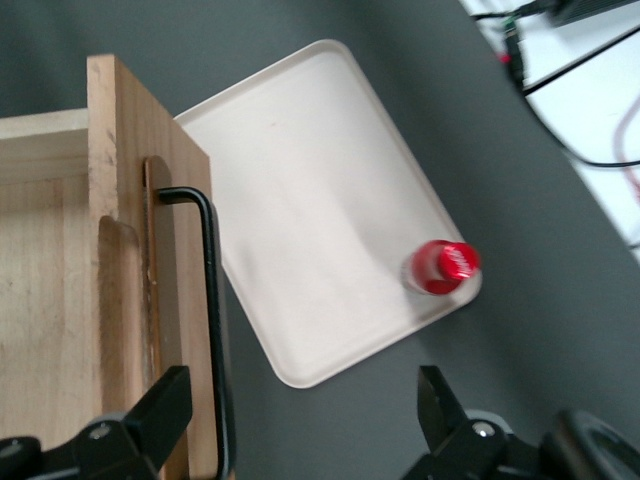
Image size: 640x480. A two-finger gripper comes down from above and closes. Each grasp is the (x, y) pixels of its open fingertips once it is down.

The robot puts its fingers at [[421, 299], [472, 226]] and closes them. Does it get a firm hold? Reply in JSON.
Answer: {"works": true}

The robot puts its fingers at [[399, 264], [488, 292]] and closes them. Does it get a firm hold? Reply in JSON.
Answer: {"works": true}

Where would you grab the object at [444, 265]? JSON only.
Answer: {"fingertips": [[417, 243], [475, 288]]}

